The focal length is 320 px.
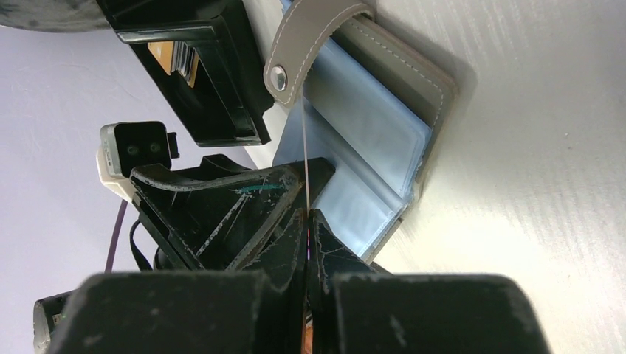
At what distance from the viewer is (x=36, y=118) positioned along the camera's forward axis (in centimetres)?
64.5

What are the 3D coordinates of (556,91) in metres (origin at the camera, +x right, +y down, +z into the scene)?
(0.058, -0.021, 0.075)

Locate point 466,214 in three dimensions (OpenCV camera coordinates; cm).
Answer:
(6.7, 1.6, 13.7)

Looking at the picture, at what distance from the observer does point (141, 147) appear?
246mm

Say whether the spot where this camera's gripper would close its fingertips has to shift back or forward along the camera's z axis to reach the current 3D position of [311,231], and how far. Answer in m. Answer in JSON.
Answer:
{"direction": "back", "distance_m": 0.039}

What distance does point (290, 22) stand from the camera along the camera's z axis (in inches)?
4.59

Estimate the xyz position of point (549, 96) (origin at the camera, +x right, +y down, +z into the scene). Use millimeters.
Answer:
(58, -20, 77)

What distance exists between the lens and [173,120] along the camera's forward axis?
729 mm

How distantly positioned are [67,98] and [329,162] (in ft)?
2.356

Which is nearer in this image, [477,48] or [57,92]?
[477,48]

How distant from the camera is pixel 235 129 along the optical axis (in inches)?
11.26

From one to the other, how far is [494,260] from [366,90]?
0.306 feet

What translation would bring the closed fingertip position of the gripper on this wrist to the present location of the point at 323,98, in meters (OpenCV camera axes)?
(0.008, -0.056, 0.007)

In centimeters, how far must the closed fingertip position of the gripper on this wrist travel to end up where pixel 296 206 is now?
2.5

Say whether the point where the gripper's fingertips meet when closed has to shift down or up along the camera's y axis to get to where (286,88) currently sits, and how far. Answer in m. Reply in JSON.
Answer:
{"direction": "up", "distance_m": 0.052}

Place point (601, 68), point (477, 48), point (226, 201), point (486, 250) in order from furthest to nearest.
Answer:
1. point (226, 201)
2. point (486, 250)
3. point (477, 48)
4. point (601, 68)

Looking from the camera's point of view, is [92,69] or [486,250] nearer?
[486,250]

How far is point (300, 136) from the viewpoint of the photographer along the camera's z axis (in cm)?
19.6

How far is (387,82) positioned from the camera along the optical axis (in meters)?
0.120

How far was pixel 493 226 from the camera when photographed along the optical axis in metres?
0.126

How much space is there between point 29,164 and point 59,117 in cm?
11.1

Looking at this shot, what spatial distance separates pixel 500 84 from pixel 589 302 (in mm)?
81

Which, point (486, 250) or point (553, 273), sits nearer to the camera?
point (553, 273)

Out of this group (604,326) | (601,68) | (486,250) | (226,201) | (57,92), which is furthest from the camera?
(57,92)

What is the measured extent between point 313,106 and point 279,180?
1.70 inches

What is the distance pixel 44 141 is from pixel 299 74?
2.505ft

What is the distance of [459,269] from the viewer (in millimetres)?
174
